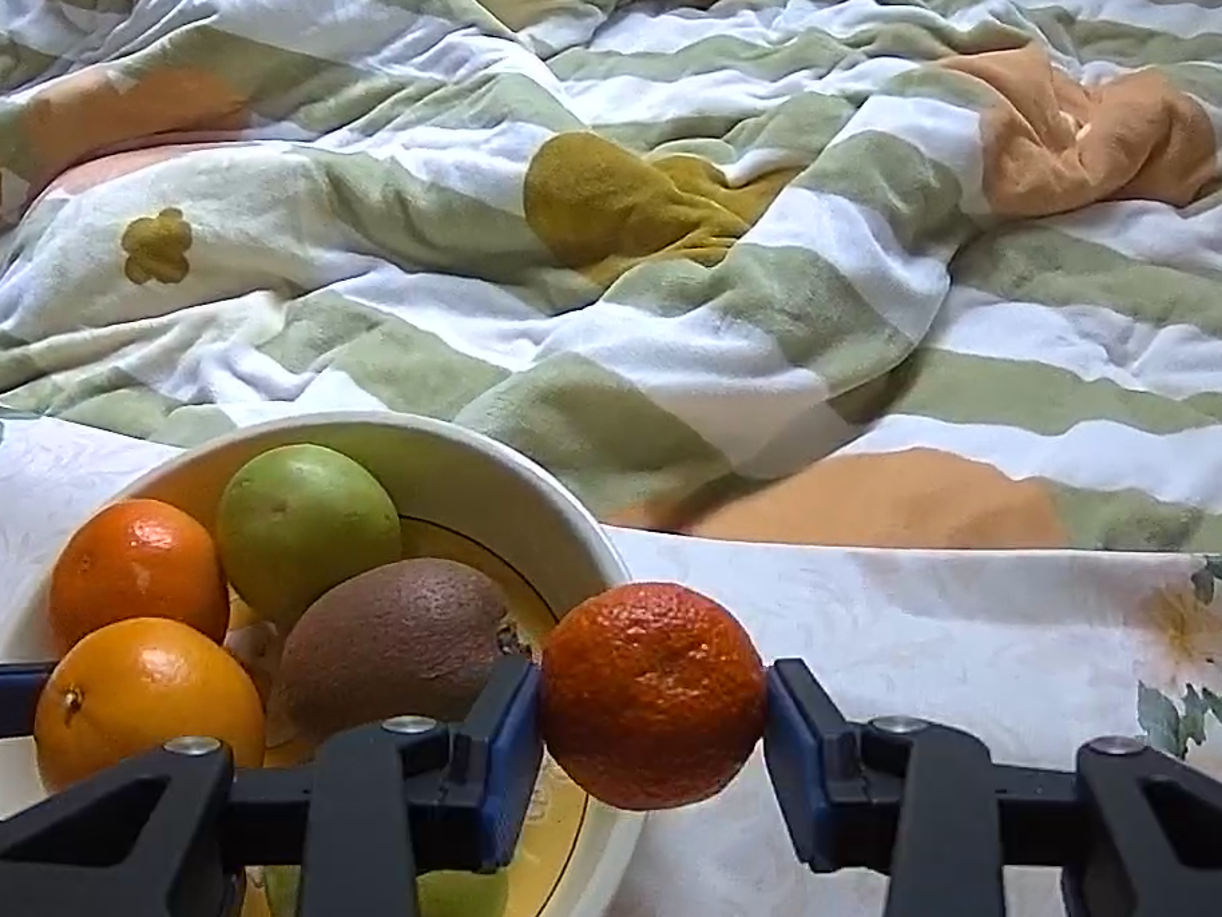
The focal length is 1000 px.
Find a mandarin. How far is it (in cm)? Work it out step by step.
Location: (650, 675)
Edge pixels: (653, 583), (653, 808)
Size in pixels = 808 - 583 = 225 px
Actual size ≈ 3.0 cm
Distance from the camera = focal length * actual size / size in pixels = 1000 * 3.0 / 225 = 13.3 cm
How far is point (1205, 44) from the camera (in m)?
0.756
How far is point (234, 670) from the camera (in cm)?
21.0
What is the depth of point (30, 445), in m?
0.349
